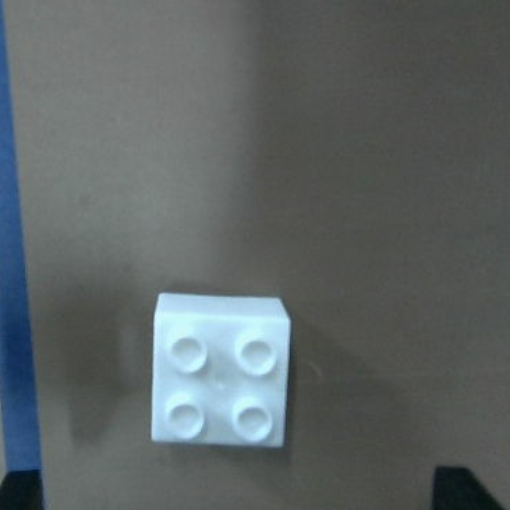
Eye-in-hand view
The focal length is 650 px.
narrower than 2 inches, the free white block?
=> Yes
